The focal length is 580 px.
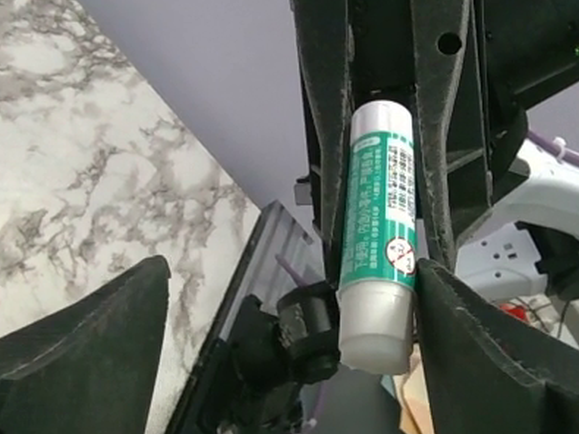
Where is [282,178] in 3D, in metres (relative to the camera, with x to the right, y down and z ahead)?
(-0.010, -0.058, 0.855)

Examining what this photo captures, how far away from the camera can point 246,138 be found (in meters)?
0.829

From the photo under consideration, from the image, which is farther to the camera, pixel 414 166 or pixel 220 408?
pixel 220 408

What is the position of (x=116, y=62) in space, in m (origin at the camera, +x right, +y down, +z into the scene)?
(-0.222, -0.199, 0.741)

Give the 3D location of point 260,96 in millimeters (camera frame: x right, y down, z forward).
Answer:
(-40, -167, 791)

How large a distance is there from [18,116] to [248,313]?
12.76 inches

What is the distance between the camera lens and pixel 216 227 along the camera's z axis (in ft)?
2.431

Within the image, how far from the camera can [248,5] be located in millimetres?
728

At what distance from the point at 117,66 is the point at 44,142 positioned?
202 millimetres

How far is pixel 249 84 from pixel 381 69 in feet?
1.943

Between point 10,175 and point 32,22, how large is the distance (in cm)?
22.0

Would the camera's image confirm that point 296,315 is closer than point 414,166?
No

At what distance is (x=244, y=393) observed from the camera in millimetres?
611

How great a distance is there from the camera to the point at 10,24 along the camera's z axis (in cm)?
61.7

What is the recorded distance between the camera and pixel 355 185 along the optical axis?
0.510ft

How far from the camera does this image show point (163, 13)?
75.2 cm

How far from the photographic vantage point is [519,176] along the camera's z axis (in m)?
0.355

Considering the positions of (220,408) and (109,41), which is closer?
(220,408)

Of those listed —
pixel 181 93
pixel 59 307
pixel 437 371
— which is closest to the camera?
pixel 437 371

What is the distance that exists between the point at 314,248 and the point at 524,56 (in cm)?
66.8

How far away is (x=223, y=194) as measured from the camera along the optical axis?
791 millimetres

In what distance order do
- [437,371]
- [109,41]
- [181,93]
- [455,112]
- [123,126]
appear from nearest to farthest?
[437,371] < [455,112] < [123,126] < [109,41] < [181,93]

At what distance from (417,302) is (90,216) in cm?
49.6
